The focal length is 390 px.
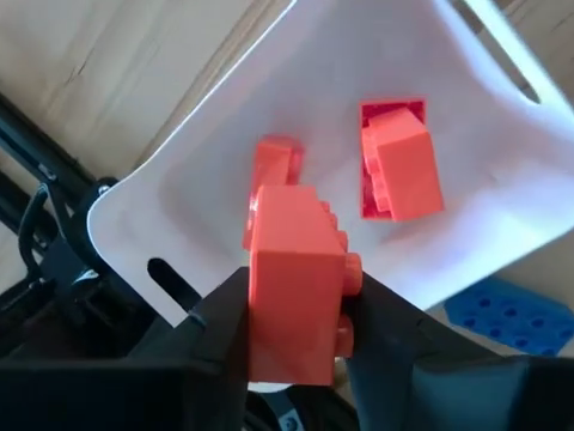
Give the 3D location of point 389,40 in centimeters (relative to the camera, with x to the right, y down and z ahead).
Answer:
(5.3, -9.2, 20.7)

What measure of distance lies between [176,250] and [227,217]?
1.59 inches

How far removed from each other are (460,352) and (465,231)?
154mm

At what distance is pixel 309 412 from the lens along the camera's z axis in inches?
10.57

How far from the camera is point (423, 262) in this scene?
0.664 feet

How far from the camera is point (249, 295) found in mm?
81

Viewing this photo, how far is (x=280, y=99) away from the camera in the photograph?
22.7cm

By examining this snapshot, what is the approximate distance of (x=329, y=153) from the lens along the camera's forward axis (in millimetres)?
234

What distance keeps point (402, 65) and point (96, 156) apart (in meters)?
0.205

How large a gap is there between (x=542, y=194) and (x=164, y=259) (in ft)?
0.676

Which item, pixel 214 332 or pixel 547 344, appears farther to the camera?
pixel 547 344

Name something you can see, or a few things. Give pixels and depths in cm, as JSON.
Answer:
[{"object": "orange block", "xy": [293, 281], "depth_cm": 8.0}]

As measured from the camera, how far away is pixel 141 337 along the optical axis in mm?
215

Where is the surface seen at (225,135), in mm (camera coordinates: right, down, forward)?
(-39, -49, 239)

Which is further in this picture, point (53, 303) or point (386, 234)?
point (386, 234)

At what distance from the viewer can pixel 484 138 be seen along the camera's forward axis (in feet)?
0.706

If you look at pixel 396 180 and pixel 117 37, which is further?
pixel 117 37

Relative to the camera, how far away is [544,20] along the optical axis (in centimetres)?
19.6
